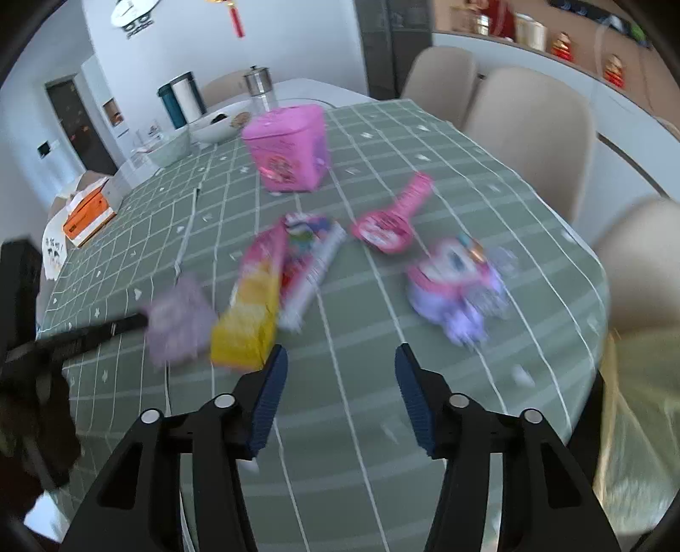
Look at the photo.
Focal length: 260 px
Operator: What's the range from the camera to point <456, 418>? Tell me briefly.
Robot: 2.7 inches.
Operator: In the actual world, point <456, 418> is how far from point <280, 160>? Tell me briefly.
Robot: Estimated: 10.9 inches.
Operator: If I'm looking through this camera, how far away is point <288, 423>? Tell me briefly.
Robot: Somewhere near 6.2 inches.
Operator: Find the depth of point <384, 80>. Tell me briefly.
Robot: Somewhere near 54.7 inches.
